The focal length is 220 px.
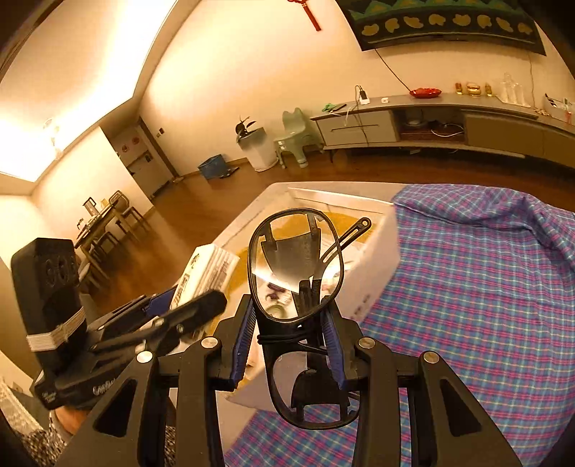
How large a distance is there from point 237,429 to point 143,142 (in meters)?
6.057

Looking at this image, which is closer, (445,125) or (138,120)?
(445,125)

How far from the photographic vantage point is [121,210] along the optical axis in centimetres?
293.1

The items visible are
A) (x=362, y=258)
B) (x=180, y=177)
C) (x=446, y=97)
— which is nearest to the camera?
(x=362, y=258)

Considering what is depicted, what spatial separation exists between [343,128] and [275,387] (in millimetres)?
1658

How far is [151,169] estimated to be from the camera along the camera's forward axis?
4.412 metres

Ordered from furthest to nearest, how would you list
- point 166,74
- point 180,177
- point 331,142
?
point 180,177, point 166,74, point 331,142

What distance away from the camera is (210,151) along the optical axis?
10.656 ft

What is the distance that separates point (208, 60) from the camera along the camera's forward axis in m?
1.828

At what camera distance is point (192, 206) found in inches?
106.61

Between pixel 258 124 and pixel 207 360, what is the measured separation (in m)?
2.617

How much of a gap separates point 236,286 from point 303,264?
0.985 feet

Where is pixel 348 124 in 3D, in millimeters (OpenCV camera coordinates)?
(430, -844, 1373)

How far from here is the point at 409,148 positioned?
1.381 meters

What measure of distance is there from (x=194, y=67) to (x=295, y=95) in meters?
1.591

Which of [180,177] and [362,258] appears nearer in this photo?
[362,258]

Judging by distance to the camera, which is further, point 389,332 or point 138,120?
point 138,120

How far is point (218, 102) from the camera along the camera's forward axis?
2313mm

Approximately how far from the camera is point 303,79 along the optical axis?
5.063 ft

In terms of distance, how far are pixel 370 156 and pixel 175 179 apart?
15.331ft

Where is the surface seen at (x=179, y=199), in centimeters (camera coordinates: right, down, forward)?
(-179.4, -72.9, 333.7)

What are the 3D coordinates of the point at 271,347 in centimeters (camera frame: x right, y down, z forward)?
(-0.8, 5.4, 10.7)

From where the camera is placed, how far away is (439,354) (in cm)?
20.4
